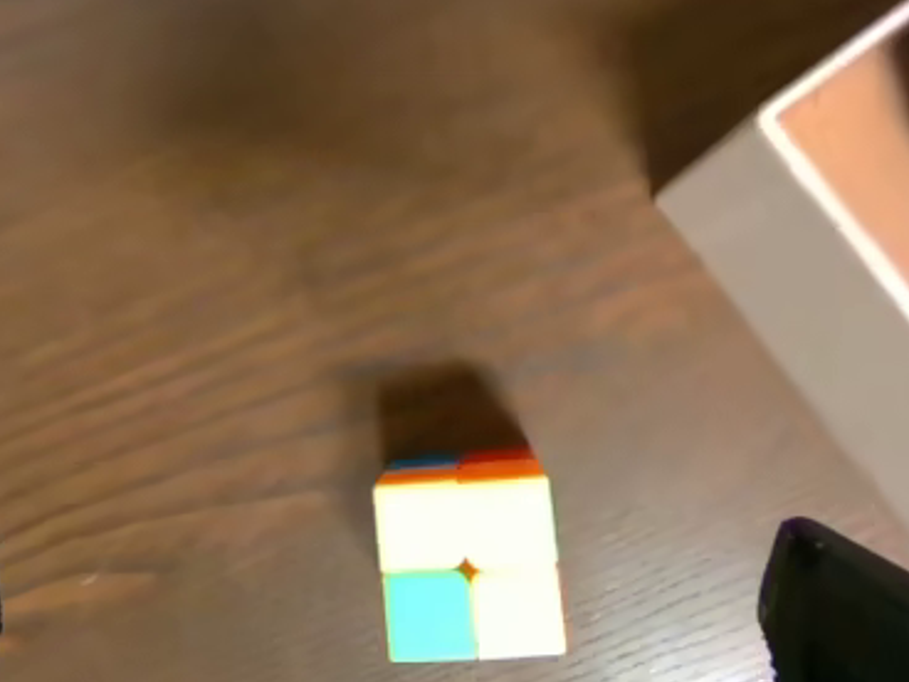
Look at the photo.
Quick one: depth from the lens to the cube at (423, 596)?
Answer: 22.4 centimeters
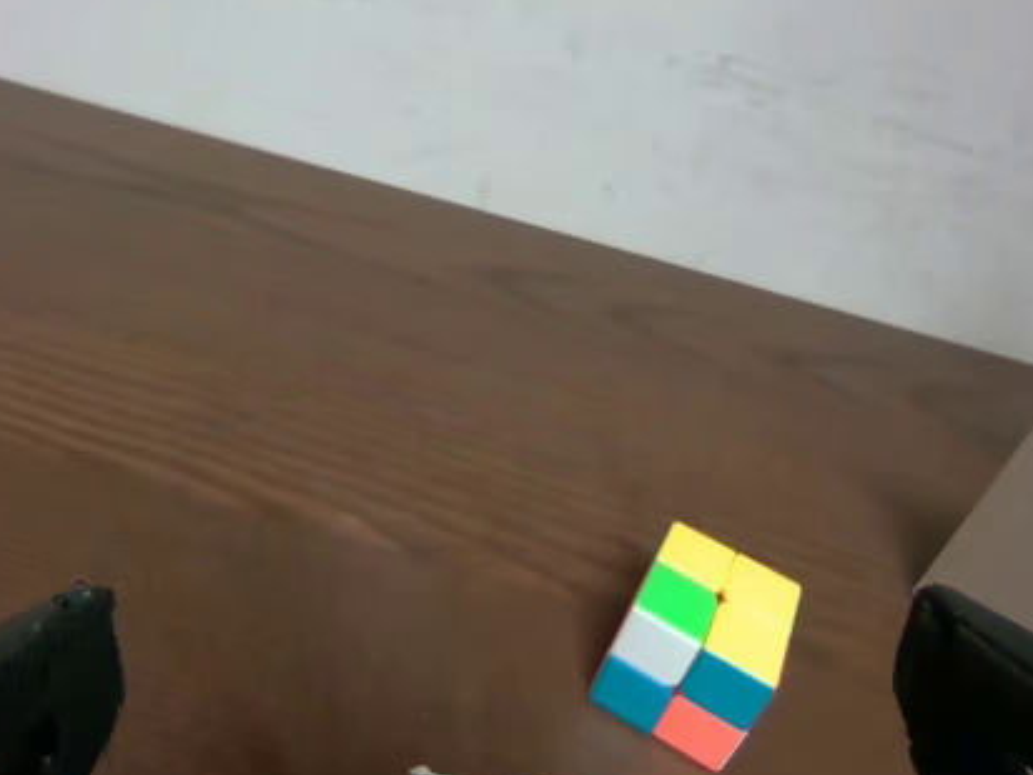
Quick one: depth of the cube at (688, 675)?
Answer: 26.0 centimeters
